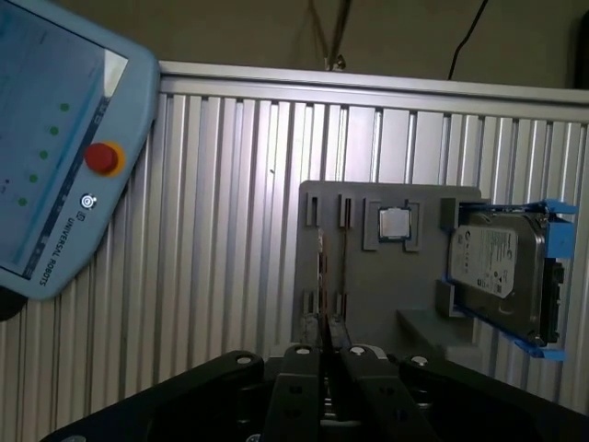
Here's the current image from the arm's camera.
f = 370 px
(1) Is the point at column 528, row 29 or is the point at column 329, row 104 the farther one from the camera?
Solution: The point at column 528, row 29
(2) Note to self: check how much farther the point at column 247, row 45 is from the camera than the point at column 326, row 211. In centimeters, please.
Solution: Approximately 72 cm
(3) Say which is nearer to the lens: the point at column 394, row 387 or the point at column 429, row 145.
Solution: The point at column 394, row 387
(4) What is the distance between the camera and the point at column 67, row 148? In centimeters, please.
Solution: Approximately 38 cm
(5) dist the point at column 67, row 148 to the point at column 247, row 45? In centimeters, please.
Solution: Approximately 88 cm
